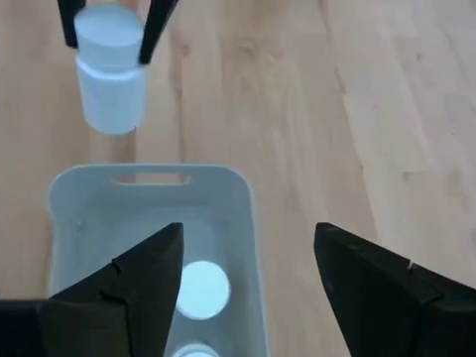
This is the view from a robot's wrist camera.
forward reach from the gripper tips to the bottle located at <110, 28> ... 9 centimeters.
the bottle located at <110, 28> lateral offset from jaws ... 7 centimeters left.
